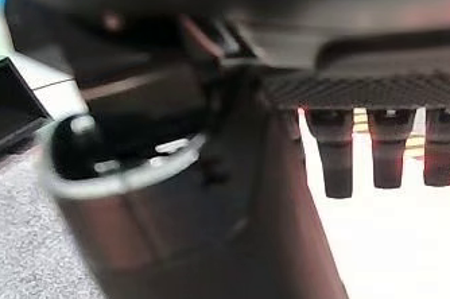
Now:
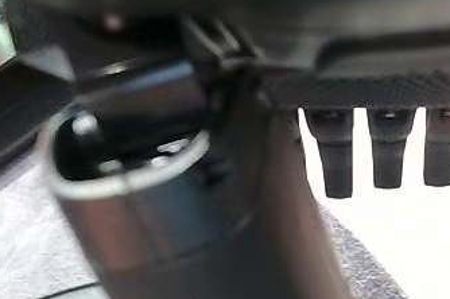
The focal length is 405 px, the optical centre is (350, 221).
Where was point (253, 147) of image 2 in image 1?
on the gripper
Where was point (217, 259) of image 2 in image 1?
on the gripper
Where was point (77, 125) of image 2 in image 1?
on the gripper
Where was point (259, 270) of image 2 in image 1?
on the gripper
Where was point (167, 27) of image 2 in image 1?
on the gripper
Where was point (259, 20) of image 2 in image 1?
on the gripper
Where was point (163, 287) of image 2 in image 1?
on the gripper
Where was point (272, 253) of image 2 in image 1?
on the gripper
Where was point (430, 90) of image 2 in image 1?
on the gripper
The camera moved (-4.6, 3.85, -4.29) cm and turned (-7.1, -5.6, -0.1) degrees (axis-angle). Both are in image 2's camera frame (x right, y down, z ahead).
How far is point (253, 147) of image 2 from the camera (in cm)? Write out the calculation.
In image 1: it moves with the camera, so can't triangulate
Depth by eye ≈ 6.2 cm
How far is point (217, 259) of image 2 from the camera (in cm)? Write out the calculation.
In image 1: it moves with the camera, so can't triangulate
Depth by eye ≈ 6.0 cm
